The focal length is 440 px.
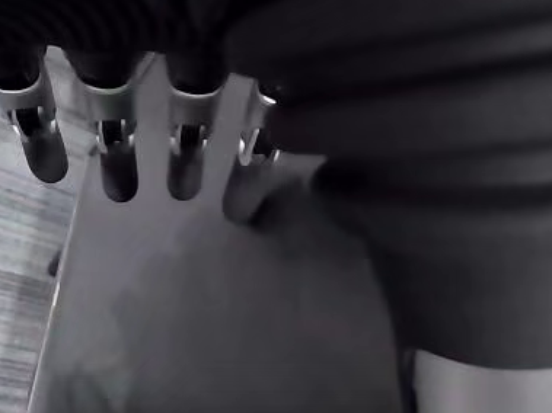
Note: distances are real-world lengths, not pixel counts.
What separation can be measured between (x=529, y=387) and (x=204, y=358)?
94 mm

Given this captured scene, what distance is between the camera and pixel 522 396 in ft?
0.22

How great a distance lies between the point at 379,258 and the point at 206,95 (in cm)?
7.7

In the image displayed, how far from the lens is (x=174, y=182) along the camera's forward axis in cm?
17.6

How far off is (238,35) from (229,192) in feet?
0.38

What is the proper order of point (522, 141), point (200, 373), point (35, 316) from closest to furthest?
point (522, 141) → point (200, 373) → point (35, 316)

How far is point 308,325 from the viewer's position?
0.420ft

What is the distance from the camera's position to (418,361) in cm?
7.4

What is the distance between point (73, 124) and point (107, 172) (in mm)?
551

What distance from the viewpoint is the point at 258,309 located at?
0.14 m

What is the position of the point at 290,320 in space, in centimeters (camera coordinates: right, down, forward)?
(0.4, 3.5, 13.3)

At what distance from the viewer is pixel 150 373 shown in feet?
0.55

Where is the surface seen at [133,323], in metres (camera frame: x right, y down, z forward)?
(-0.069, 0.056, 0.201)

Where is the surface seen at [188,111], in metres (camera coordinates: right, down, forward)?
(-0.026, -0.028, 0.131)

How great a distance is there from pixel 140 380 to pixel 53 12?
0.505 feet

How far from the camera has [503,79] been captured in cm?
4.7

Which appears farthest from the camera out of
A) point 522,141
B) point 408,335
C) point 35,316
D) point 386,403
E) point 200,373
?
point 35,316

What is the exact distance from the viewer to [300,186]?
0.503 ft

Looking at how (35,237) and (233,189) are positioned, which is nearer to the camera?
(233,189)

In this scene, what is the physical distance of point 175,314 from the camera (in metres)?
0.16

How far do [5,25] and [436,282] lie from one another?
7.4cm

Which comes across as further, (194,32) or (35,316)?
(35,316)
